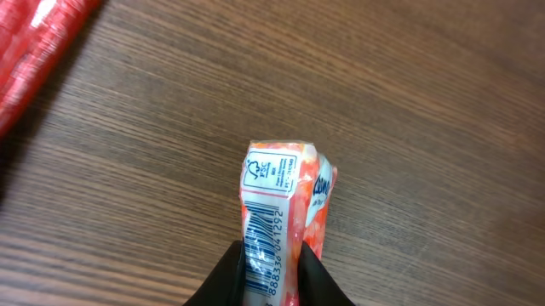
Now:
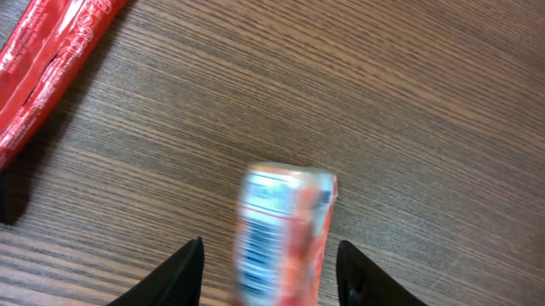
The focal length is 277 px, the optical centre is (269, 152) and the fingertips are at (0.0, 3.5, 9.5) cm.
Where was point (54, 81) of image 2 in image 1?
[26, 77]
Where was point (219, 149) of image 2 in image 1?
[195, 143]
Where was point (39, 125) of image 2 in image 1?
[13, 122]
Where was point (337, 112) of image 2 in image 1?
[309, 106]
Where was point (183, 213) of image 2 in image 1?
[160, 206]
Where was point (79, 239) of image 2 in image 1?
[56, 234]
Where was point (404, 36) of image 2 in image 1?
[371, 33]
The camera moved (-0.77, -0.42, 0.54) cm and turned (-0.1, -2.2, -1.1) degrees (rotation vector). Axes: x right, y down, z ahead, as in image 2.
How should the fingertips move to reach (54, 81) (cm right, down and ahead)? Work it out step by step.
Same point in image 1: (26, 77)
Lens distortion: small
Corrected for the turn = (26, 77) rotated by (0.1, 2.2, 1.1) degrees = (46, 74)
Parallax in x = 46 - 54 = -8 px, too small to triangulate
Depth by eye ≈ 11.7 cm
Right of the camera ≈ -9.2 cm
Down from the camera ≈ -3.1 cm
From the fingertips = (right, down, depth) - fingertips = (-9.2, -3.1, 11.7) - (0.0, 3.5, 9.5) = (-9.2, -6.6, 2.2) cm
Between the fingers? no
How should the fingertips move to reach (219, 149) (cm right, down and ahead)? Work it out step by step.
Same point in image 1: (195, 143)
Lens distortion: small, but the parallax is too slight for a reliable depth
Depth by eye ≈ 14.0 cm
Right of the camera = (x - centre x) × depth / focal length = (219 - 269) × 14.0 / 277 = -2.5 cm
Down from the camera = (y - centre y) × depth / focal length = (149 - 152) × 14.0 / 277 = -0.2 cm
From the fingertips = (right, down, depth) - fingertips = (-2.5, -0.2, 14.0) - (0.0, 3.5, 9.5) = (-2.5, -3.7, 4.5) cm
Between the fingers? no
